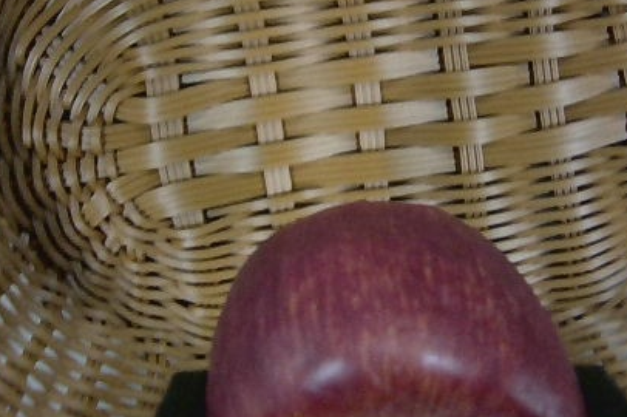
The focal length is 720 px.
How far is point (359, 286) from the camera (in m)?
0.123
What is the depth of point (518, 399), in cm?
11.6
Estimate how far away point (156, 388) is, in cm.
24.3
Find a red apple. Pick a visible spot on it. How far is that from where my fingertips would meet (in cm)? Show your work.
Where the fingertips would meet: pixel (384, 396), depth: about 16.0 cm
Red apple: pixel (393, 369), depth: about 11.2 cm
Ahead = object depth - fingertip depth = 11.2 - 16.0 = -4.8 cm
Right of the fingertips: about -0.2 cm
Down from the fingertips: about -2.1 cm
Straight-line distance = sqrt(ahead^2 + right^2 + down^2) = sqrt((-4.8)^2 + (-0.2)^2 + (-2.1)^2) = 5.2 cm
